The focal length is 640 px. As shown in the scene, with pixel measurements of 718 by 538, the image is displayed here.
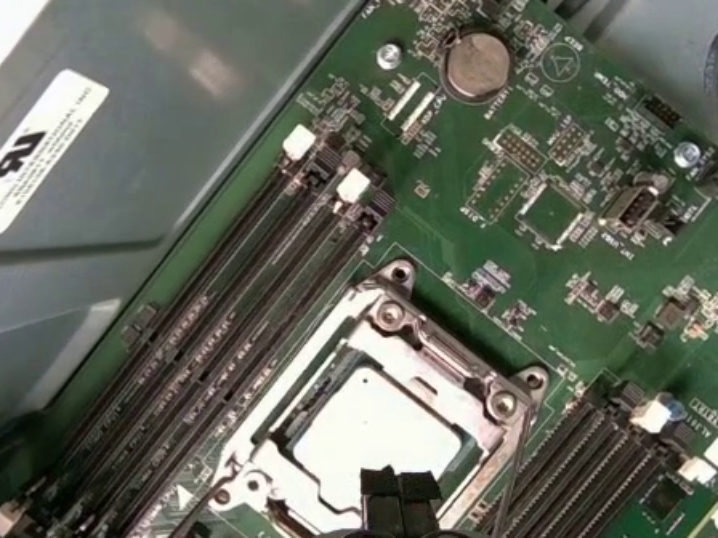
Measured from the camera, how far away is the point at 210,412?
20.8cm

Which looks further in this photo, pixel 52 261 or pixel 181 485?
pixel 181 485

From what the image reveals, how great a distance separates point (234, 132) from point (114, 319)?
76 millimetres

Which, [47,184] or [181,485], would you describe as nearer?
[47,184]

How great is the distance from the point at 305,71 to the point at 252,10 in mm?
68

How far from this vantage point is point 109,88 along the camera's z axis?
0.338 ft

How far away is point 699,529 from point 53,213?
0.214 meters

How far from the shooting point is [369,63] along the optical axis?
202 mm

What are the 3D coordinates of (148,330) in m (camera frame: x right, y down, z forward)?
(-0.069, 0.020, 0.207)

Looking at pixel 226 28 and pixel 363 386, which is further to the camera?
pixel 363 386

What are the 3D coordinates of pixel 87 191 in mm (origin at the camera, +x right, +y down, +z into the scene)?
(-53, -15, 123)

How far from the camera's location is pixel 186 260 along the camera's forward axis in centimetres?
20.7

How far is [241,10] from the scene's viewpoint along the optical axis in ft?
0.420

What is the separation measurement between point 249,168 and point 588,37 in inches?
4.93

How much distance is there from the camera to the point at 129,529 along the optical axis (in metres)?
0.212

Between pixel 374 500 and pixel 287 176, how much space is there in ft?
0.341

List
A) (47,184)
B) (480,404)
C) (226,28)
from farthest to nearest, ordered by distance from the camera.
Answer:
1. (480,404)
2. (226,28)
3. (47,184)

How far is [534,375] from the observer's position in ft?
0.688

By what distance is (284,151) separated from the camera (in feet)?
0.634

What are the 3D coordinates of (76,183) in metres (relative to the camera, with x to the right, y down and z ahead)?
(-0.052, -0.016, 0.117)

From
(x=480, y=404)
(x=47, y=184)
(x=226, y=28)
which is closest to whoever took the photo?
(x=47, y=184)

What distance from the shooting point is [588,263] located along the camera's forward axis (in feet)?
0.677

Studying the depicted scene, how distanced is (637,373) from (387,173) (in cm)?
10.6
